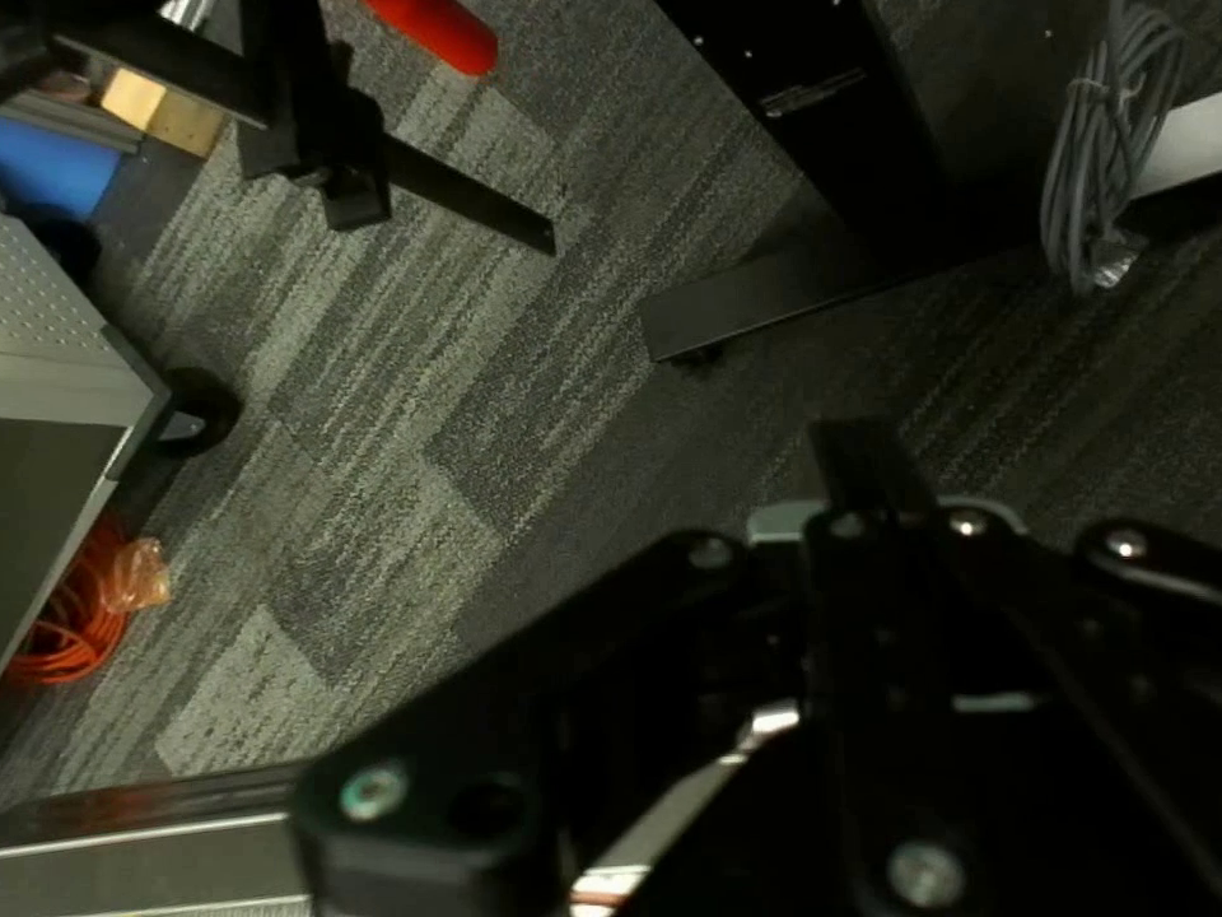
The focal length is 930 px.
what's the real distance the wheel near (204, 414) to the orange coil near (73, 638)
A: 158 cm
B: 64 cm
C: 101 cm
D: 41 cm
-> D: 41 cm
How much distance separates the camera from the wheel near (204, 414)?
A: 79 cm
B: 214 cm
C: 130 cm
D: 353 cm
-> C: 130 cm
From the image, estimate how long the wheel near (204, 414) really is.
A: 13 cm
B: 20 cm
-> A: 13 cm
